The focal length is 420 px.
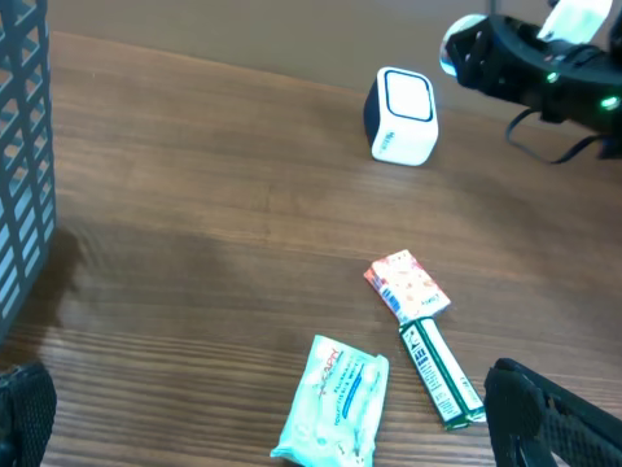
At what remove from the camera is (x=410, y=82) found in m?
0.627

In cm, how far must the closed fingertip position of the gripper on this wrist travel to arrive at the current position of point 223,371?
27.6

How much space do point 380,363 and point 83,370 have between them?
0.245 m

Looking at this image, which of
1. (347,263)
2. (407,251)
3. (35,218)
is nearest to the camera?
(35,218)

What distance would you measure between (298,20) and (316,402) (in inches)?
22.21

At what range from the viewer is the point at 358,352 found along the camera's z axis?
367 mm

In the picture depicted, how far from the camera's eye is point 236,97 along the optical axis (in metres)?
0.631

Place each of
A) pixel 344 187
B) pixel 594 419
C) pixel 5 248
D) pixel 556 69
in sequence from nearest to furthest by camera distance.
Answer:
pixel 594 419
pixel 5 248
pixel 556 69
pixel 344 187

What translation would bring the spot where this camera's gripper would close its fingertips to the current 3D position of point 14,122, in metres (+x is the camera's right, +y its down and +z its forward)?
(-0.159, -0.097, 0.130)

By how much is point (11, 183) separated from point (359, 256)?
343 mm

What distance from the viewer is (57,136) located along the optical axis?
0.473 m

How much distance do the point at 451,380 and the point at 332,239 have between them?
19.3 centimetres

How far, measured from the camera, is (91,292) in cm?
36.0

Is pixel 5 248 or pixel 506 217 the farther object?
pixel 506 217

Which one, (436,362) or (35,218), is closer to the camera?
(35,218)

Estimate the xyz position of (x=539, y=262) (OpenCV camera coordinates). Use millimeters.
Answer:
(296, 38, 573)

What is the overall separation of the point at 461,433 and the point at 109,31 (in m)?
0.717

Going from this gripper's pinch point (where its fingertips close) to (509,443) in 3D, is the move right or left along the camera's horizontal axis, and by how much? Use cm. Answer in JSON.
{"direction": "right", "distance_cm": 4.9}

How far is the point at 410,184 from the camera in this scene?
60.6 centimetres

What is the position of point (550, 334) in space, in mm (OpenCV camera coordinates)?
(266, 112, 492)

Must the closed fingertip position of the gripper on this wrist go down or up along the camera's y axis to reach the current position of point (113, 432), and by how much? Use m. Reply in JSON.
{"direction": "down", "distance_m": 0.112}

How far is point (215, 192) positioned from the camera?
48.5 centimetres

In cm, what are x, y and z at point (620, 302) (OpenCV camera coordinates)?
(38.9, 8.8, 56.4)

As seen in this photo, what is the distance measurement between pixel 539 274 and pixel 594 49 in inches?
11.37

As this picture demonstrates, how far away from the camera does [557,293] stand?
1.777ft

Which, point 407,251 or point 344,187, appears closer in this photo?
point 407,251

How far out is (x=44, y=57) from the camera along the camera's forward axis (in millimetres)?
243
